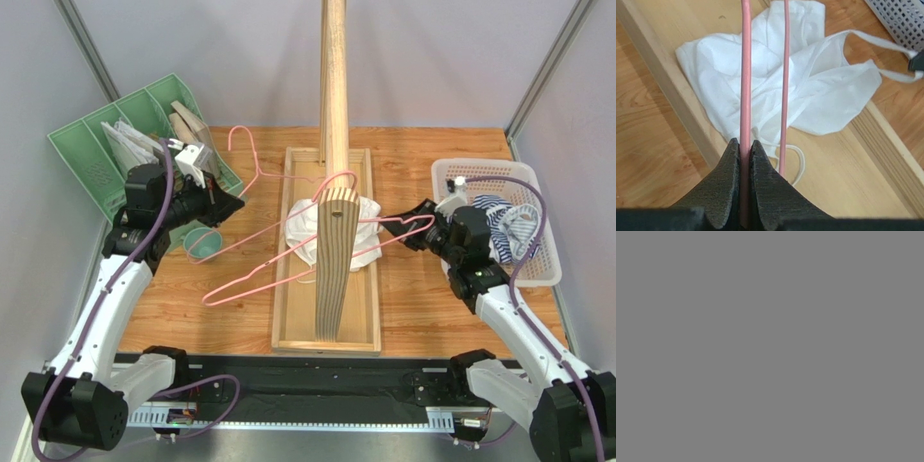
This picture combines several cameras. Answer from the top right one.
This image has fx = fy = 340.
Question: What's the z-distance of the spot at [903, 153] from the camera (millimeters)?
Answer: Depth: 476 millimeters.

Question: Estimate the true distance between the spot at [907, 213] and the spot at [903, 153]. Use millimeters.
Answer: That's roughly 93 millimeters.

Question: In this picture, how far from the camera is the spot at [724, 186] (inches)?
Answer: 3.7 inches, roughly.

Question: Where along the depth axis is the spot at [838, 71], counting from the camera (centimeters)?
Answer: I'd estimate 47.5 centimeters.

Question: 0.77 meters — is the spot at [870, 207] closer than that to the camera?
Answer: Yep.

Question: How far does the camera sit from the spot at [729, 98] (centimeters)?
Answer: 41.2 centimeters.

